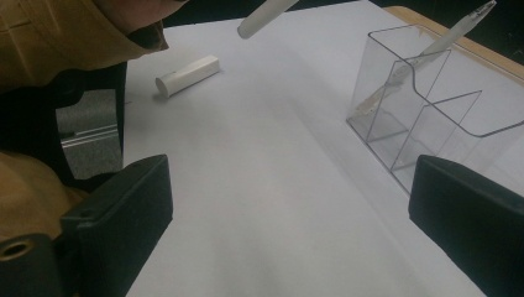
width of the loose white cap (cm)?
Roughly 3 cm.
I'd like to know which is nearer the camera: the loose white cap or the holder.
The holder is nearer.
I need the actual distance from the loose white cap located at [187, 74] to the holder located at [434, 118], not the on-screen one. (in cm)
Straight line: 28 cm.
